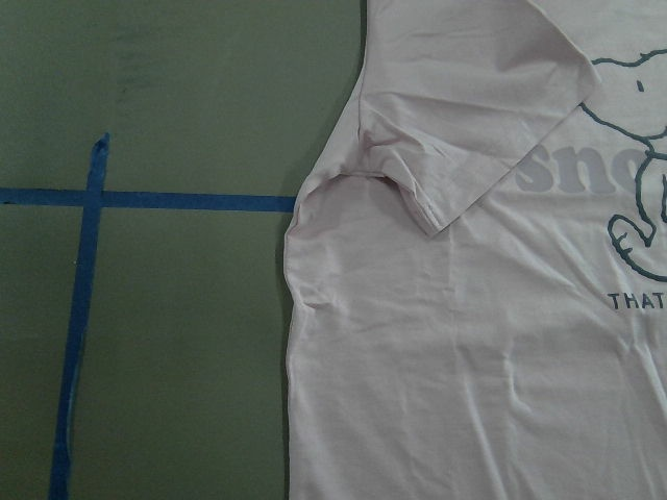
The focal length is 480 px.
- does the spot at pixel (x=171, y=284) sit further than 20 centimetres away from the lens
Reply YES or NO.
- YES
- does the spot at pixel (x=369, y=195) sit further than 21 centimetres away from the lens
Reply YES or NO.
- YES
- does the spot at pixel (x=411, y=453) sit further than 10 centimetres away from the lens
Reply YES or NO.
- YES
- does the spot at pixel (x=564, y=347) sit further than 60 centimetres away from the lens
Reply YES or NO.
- NO
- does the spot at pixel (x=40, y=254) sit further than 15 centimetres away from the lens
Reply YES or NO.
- YES
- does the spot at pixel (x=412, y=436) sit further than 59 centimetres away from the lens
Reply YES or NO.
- NO
